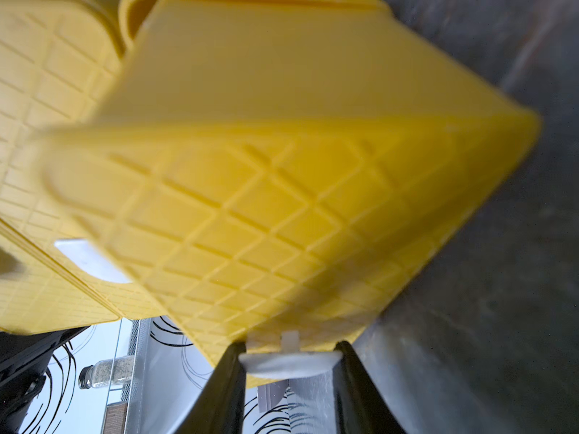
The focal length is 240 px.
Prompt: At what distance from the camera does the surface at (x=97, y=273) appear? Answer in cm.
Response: Approx. 11.8cm

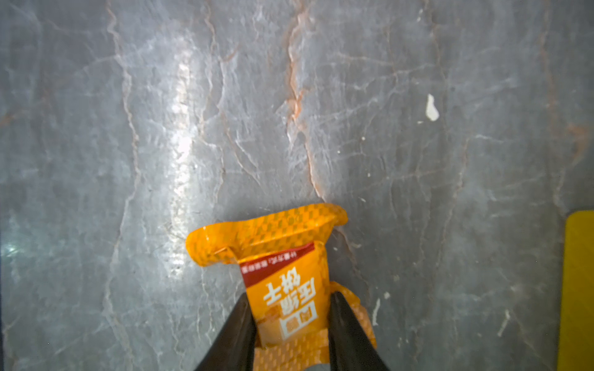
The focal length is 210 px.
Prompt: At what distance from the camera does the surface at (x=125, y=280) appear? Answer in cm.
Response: Approx. 9.5cm

